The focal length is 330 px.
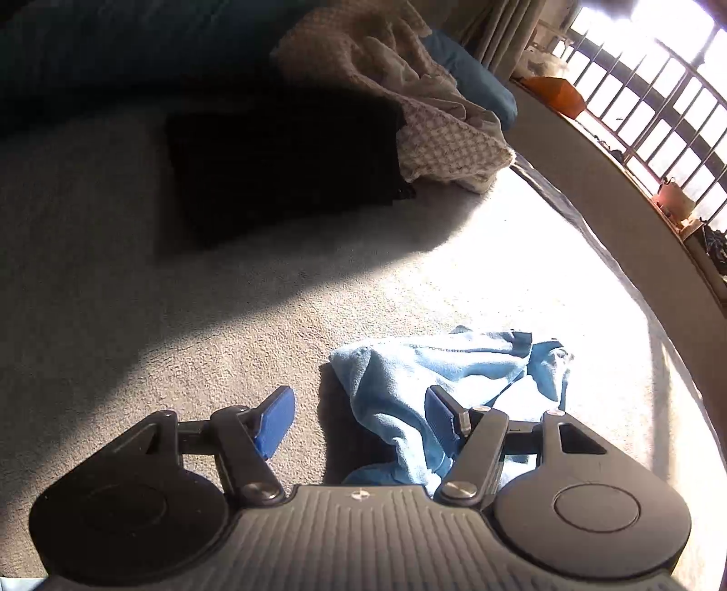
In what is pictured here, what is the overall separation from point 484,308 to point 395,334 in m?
0.114

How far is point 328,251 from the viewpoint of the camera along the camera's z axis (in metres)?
0.293

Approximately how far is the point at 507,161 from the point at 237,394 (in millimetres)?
402

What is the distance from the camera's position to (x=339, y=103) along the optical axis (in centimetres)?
29.3

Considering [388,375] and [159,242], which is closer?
[388,375]

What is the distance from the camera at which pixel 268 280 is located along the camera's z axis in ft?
0.828

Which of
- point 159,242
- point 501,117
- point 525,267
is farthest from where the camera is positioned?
point 501,117

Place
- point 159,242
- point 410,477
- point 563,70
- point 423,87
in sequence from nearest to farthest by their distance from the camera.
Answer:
point 410,477
point 159,242
point 423,87
point 563,70

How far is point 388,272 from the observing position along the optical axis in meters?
0.304

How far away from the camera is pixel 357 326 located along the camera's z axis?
0.840ft

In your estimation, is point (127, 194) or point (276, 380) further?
point (127, 194)

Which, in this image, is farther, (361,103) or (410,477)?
(361,103)

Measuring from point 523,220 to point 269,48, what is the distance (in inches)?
18.36

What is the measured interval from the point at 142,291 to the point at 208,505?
0.690 feet

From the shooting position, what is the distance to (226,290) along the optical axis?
0.234 m

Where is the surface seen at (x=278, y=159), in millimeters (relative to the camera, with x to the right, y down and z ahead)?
(-77, -143, 288)

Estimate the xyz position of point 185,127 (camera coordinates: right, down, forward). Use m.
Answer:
(-0.199, -0.209, 0.305)

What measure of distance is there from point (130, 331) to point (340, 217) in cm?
21.8

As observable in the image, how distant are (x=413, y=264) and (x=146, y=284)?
236mm

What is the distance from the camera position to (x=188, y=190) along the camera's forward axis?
0.863 ft

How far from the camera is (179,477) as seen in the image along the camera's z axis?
0.181ft

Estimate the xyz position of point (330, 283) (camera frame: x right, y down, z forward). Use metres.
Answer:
(-0.025, -0.023, 0.272)

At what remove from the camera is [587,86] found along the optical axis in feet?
4.389
